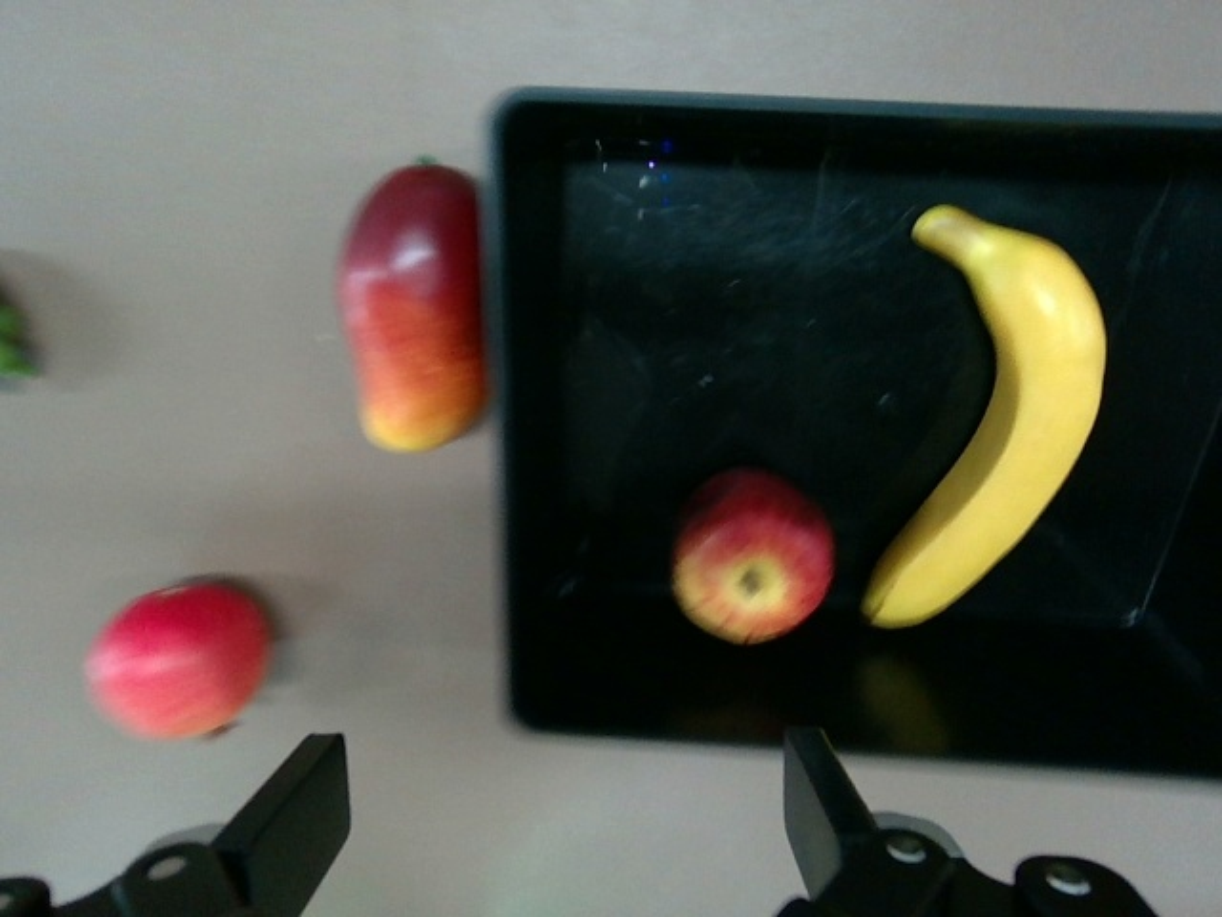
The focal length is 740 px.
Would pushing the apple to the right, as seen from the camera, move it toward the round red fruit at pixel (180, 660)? no
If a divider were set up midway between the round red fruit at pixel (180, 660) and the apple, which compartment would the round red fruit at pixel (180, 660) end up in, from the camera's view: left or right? left
